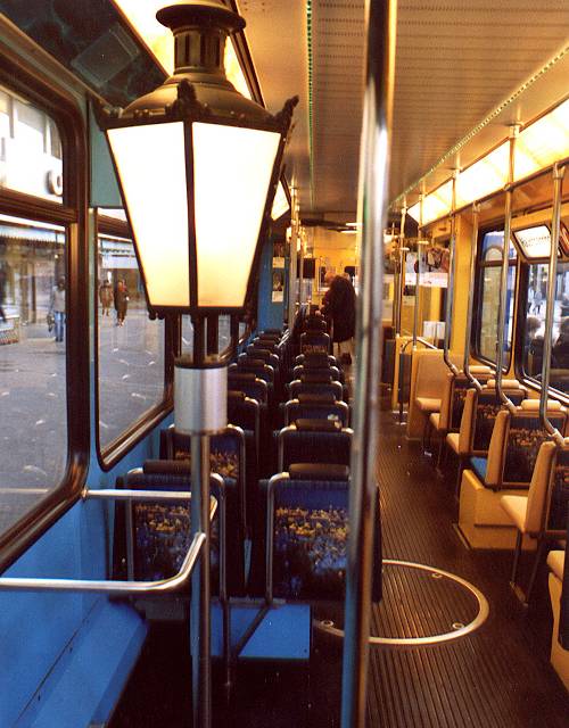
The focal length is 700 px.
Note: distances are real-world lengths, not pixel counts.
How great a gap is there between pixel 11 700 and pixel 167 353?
2.33 m

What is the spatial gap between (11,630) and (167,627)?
1.21 meters

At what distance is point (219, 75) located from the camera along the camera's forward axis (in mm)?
1229

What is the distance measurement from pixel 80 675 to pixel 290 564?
0.85m

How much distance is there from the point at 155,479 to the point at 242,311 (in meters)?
1.60

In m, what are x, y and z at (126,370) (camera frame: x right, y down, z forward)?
(-2.51, 0.10, 11.22)

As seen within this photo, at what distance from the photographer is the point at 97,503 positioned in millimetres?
2822

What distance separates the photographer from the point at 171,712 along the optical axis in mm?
2623

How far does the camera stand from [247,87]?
317 centimetres

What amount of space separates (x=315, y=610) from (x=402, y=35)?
2.63 meters

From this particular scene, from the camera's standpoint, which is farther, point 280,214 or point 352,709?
point 280,214

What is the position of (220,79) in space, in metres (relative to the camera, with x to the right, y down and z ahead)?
(-0.11, -0.49, 1.22)

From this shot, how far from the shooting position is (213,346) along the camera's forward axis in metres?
2.56

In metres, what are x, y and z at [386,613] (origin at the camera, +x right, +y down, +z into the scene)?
(0.51, 1.25, 3.53)

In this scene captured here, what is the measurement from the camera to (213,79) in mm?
1209

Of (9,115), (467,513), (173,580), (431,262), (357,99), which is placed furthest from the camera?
(431,262)

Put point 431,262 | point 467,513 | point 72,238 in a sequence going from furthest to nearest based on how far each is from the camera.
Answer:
point 431,262, point 467,513, point 72,238

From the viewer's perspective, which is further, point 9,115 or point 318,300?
point 318,300

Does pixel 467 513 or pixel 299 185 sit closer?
pixel 467 513

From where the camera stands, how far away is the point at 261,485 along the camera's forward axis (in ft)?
9.16

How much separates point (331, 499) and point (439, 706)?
91cm

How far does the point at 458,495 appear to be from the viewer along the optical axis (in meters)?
5.35

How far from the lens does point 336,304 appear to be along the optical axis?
10352mm
